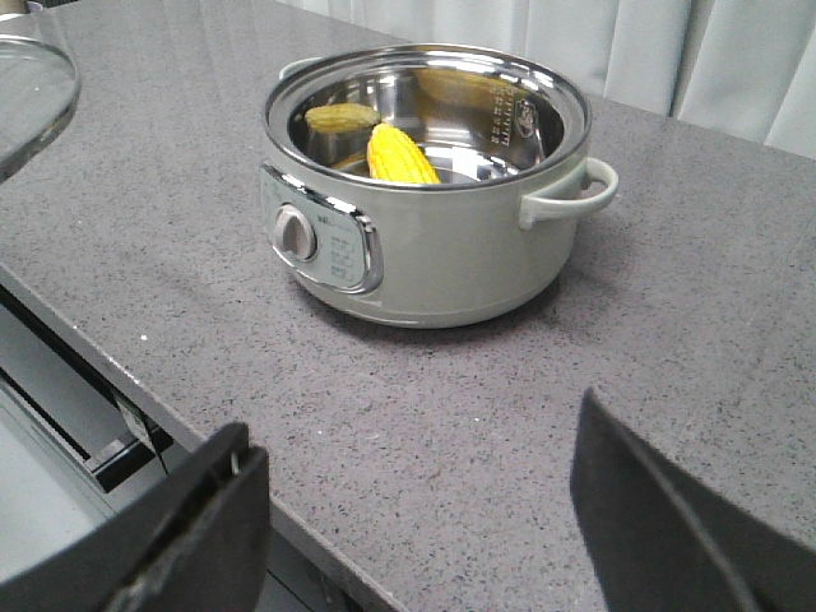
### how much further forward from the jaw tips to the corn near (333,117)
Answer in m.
0.444 m

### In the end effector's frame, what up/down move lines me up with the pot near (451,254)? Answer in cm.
down: 4.8 cm

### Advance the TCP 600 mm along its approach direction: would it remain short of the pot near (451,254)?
no

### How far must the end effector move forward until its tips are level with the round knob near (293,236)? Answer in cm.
31.0 cm

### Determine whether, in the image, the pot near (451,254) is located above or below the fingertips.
above

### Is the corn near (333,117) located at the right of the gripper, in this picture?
no

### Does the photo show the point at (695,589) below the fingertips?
yes

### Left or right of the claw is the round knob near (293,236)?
left

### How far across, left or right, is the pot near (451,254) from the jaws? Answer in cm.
right: 2.6 cm

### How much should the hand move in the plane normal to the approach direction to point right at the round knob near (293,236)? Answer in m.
left: 0.079 m and down: 0.043 m

